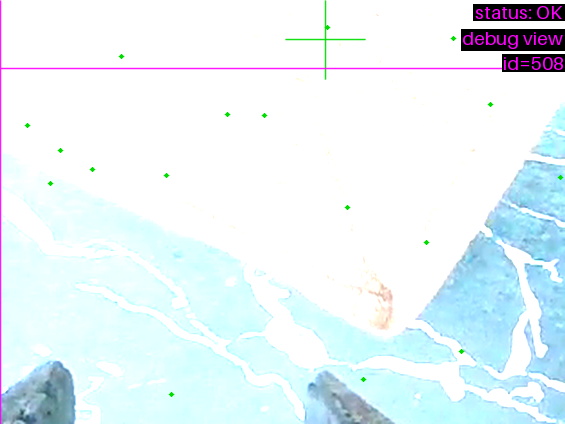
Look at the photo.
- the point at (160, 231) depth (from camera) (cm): 23.1
